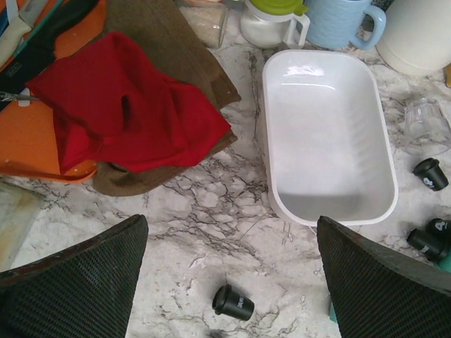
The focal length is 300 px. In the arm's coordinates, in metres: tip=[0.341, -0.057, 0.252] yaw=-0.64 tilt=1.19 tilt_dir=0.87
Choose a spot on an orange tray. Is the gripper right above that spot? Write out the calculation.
Orange tray: at (21, 134)
Spot straight below the gripper: (203, 257)
Offset right in the image ≈ -0.244 m
Offset up in the image ≈ 0.155 m
Image right, in the arm's axes = (cos(yaw), sin(yaw)) = (cos(-0.64), sin(-0.64)) = (0.802, -0.597)
Image up, in the arm's axes = (-sin(yaw), cos(yaw)) = (0.597, 0.802)
Move = offset right * image right + offset up * image up = -0.244 * (0.802, -0.597) + 0.155 * (0.597, 0.802) = (-0.103, 0.270) m
New position = tip + move = (0.341, -0.057) + (-0.103, 0.270) = (0.238, 0.213) m
Length of the move = sqrt((-0.103)^2 + 0.270^2) = 0.289 m
Lined up (within 0.02 m)? 0.289 >= 0.02, so no
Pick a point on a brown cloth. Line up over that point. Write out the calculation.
Brown cloth: at (154, 23)
Spot straight below the gripper: (203, 257)
Offset right in the image ≈ -0.078 m
Offset up in the image ≈ 0.310 m
Image right, in the arm's axes = (cos(yaw), sin(yaw)) = (cos(-0.64), sin(-0.64)) = (0.802, -0.597)
Image up, in the arm's axes = (-sin(yaw), cos(yaw)) = (0.597, 0.802)
Move = offset right * image right + offset up * image up = -0.078 * (0.802, -0.597) + 0.310 * (0.597, 0.802) = (0.123, 0.295) m
New position = tip + move = (0.341, -0.057) + (0.123, 0.295) = (0.464, 0.238) m
Length of the move = sqrt(0.123^2 + 0.295^2) = 0.320 m
Lined up already (within 0.02 m)? 0.320 >= 0.02, so no
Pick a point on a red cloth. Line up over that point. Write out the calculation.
Red cloth: at (122, 113)
Spot straight below the gripper: (203, 257)
Offset right in the image ≈ -0.083 m
Offset up in the image ≈ 0.118 m
Image right, in the arm's axes = (cos(yaw), sin(yaw)) = (cos(-0.64), sin(-0.64)) = (0.802, -0.597)
Image up, in the arm's axes = (-sin(yaw), cos(yaw)) = (0.597, 0.802)
Move = offset right * image right + offset up * image up = -0.083 * (0.802, -0.597) + 0.118 * (0.597, 0.802) = (0.004, 0.144) m
New position = tip + move = (0.341, -0.057) + (0.004, 0.144) = (0.345, 0.087) m
Length of the move = sqrt(0.004^2 + 0.144^2) = 0.144 m
Lined up already (within 0.02 m)? 0.144 >= 0.02, so no
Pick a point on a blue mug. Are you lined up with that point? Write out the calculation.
Blue mug: at (337, 19)
Spot straight below the gripper: (203, 257)
Offset right in the image ≈ 0.187 m
Offset up in the image ≈ 0.340 m
Image right, in the arm's axes = (cos(yaw), sin(yaw)) = (cos(-0.64), sin(-0.64)) = (0.802, -0.597)
Image up, in the arm's axes = (-sin(yaw), cos(yaw)) = (0.597, 0.802)
Move = offset right * image right + offset up * image up = 0.187 * (0.802, -0.597) + 0.340 * (0.597, 0.802) = (0.353, 0.161) m
New position = tip + move = (0.341, -0.057) + (0.353, 0.161) = (0.694, 0.104) m
Length of the move = sqrt(0.353^2 + 0.161^2) = 0.388 m
Lined up (within 0.02 m)? 0.388 >= 0.02, so no
